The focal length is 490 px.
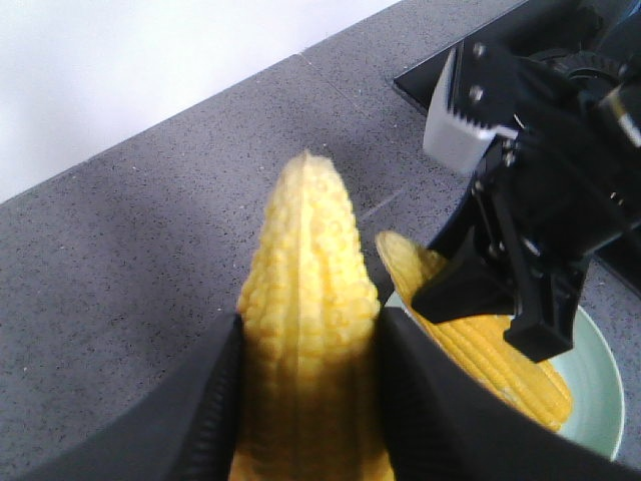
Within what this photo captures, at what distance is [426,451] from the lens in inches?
3.11

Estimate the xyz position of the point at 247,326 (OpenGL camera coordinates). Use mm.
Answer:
(-13, -24, -109)

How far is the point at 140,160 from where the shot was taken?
0.512 metres

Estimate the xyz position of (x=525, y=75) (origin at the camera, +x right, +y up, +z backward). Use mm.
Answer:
(99, 64, -229)

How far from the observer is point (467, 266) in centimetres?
26.1

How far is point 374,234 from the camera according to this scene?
481 mm

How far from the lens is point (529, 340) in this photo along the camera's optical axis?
0.223 m

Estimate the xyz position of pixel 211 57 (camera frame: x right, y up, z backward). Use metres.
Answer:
(-0.102, 0.166, -0.523)

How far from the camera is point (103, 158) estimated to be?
1.675 feet

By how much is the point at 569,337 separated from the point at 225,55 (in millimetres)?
438

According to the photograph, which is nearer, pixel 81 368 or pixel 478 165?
pixel 478 165

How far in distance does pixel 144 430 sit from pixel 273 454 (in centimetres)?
3.9

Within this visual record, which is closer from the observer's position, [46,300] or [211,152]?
[46,300]

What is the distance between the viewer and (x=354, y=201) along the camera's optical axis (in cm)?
50.0

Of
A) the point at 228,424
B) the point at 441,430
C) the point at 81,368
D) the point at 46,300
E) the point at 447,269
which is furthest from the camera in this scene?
the point at 46,300

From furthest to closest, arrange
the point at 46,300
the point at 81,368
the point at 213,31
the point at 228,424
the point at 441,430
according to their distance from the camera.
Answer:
1. the point at 213,31
2. the point at 46,300
3. the point at 81,368
4. the point at 228,424
5. the point at 441,430

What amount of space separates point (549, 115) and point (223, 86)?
0.406 meters

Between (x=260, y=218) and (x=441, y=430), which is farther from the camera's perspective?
(x=260, y=218)

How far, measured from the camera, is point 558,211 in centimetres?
23.9

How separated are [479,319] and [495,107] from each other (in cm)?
17.6

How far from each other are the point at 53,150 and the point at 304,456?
0.461 meters

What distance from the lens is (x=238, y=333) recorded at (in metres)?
0.108

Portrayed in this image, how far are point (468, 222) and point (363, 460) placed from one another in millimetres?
207
